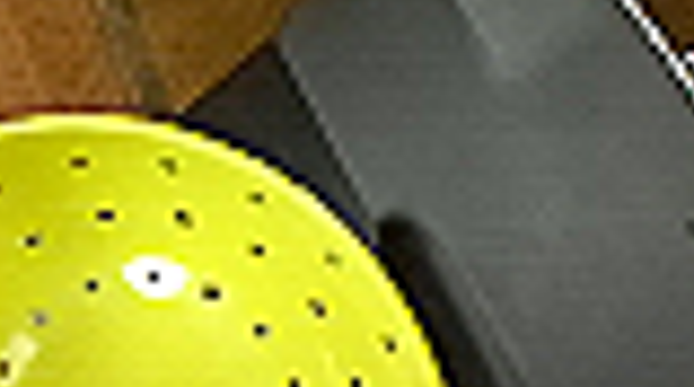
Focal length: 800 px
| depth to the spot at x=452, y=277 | 54.1 cm. |
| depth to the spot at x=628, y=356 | 49.0 cm. |
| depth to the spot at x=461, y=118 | 53.6 cm. |
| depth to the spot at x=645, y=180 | 48.0 cm. |
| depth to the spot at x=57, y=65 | 106.2 cm. |
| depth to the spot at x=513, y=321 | 52.3 cm. |
